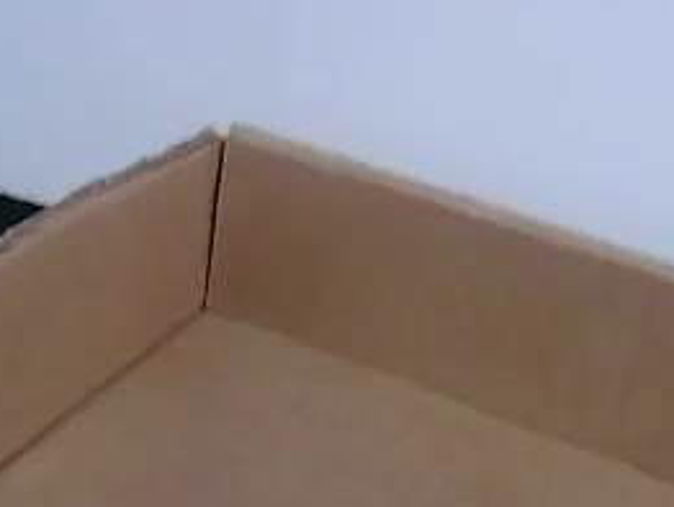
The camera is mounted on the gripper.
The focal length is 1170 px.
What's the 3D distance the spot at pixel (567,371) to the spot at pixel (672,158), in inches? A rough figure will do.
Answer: Around 2 inches.
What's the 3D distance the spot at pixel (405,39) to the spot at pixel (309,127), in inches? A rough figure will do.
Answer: Around 1 inch.
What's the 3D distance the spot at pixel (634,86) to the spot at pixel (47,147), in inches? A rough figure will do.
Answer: Around 6 inches.
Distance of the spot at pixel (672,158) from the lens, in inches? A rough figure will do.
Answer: Around 10 inches.
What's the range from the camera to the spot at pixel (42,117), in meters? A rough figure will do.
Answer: Around 0.29 meters.
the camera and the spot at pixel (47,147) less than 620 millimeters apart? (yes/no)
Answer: Yes.
